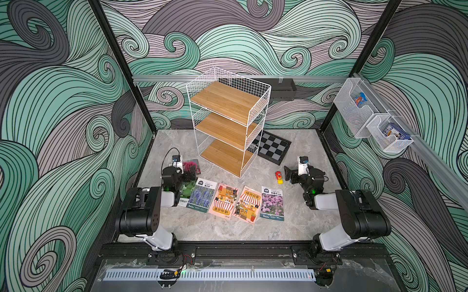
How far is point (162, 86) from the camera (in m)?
1.03
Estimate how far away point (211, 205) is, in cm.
88.9
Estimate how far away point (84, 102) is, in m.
0.68
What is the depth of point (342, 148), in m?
1.07
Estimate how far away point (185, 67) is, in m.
0.95
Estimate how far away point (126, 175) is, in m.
0.96
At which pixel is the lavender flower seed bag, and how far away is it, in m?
(201, 196), 0.925 m
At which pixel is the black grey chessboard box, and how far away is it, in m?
(273, 149), 1.094 m
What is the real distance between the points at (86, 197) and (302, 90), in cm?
118.2
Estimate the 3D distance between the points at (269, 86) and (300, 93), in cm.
41.7
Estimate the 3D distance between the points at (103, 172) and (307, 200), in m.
0.89
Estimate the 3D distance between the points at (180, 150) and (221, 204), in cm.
44.3
